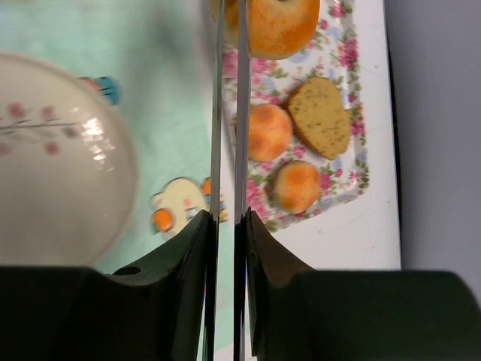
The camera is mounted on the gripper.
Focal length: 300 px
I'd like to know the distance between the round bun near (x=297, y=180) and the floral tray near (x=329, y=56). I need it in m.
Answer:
0.183 m
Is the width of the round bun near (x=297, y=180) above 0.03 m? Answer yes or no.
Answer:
Yes
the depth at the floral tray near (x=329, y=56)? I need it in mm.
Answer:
398 mm
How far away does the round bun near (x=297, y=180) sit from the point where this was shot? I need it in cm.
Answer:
35.6 cm
